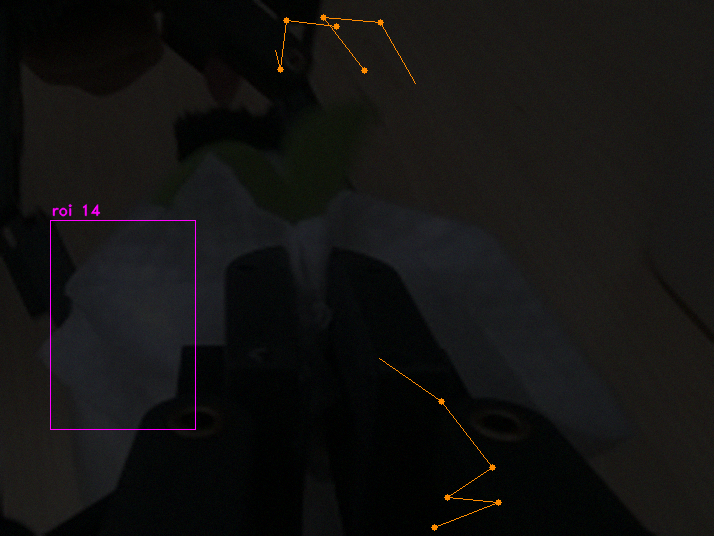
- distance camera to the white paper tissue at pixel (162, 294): 11.7 cm.
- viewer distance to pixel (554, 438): 7.1 cm.
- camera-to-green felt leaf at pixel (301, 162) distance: 16.6 cm.
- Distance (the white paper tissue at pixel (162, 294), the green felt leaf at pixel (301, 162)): 6.0 cm.
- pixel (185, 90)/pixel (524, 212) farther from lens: Pixel (185, 90).
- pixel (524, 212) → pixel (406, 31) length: 18.0 cm.
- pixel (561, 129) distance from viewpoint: 45.0 cm.
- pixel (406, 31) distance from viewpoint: 51.6 cm.
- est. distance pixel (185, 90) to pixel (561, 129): 24.7 cm.
